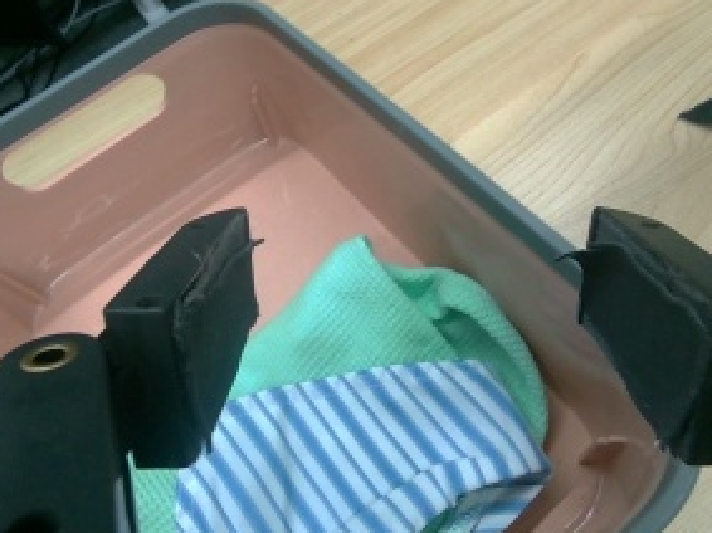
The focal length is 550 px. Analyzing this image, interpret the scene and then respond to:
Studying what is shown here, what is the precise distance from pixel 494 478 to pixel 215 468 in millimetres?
95

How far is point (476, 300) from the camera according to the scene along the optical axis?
0.205m

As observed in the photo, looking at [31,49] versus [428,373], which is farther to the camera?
[31,49]

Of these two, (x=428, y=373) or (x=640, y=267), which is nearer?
(x=640, y=267)

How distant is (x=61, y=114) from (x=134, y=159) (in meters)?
0.042

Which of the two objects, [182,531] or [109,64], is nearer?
[182,531]

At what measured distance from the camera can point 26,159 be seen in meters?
0.271

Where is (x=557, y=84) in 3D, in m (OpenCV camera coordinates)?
(0.114, -0.103, 0.300)

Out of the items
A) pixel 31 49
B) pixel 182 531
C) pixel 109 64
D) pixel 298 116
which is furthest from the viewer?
pixel 31 49

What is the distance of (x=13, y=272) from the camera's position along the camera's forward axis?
0.926 feet

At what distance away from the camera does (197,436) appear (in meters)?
0.080

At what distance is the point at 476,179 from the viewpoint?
17.5 centimetres

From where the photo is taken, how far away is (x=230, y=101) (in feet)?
0.958

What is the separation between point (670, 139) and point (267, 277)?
0.702 ft

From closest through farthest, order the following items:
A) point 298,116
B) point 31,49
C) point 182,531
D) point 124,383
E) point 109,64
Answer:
point 124,383, point 182,531, point 109,64, point 298,116, point 31,49

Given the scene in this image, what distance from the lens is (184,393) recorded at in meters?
0.077

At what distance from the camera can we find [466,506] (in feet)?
0.611

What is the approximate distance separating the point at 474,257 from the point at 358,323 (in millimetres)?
53

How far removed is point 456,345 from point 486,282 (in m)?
0.031

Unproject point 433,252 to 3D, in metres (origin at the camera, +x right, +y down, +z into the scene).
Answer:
(0.034, -0.006, 0.236)

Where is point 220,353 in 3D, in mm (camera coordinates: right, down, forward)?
(-22, 14, 89)

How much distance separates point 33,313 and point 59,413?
0.877ft

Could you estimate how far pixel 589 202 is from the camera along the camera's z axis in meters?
0.259
